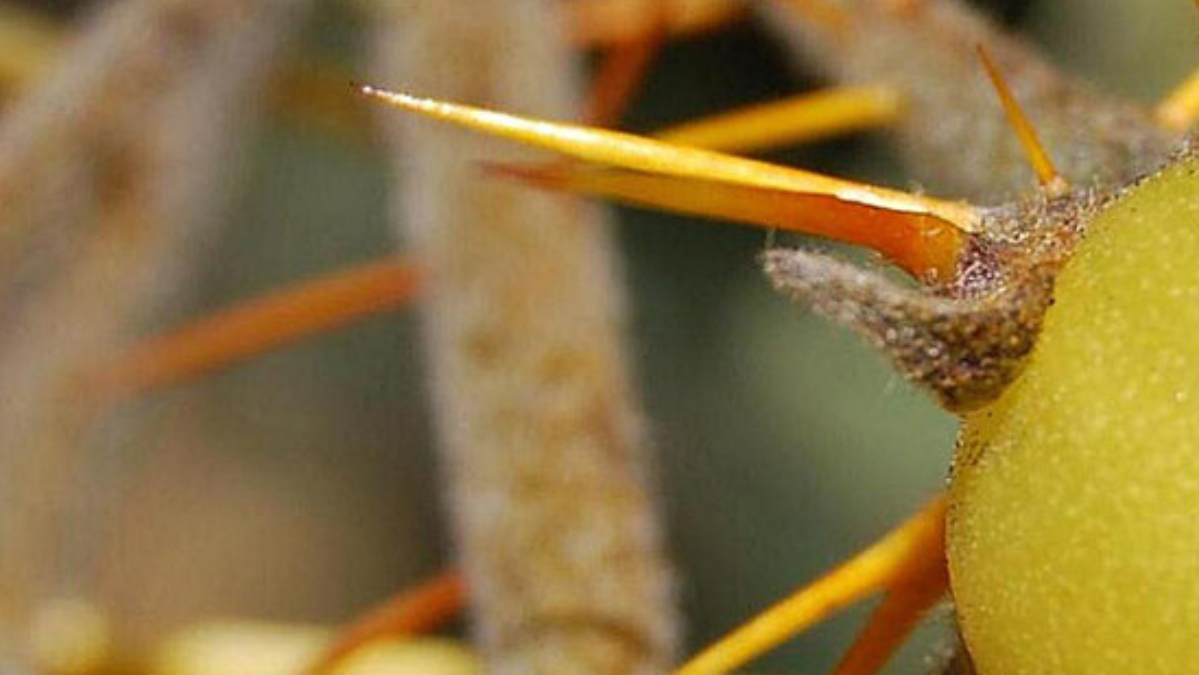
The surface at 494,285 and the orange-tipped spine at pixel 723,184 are 34 millimetres apart.
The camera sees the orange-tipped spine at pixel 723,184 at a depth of 95 millimetres.
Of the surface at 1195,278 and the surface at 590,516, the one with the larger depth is the surface at 590,516.
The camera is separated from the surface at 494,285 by 128 millimetres.
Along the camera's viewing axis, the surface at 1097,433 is 91 millimetres out.
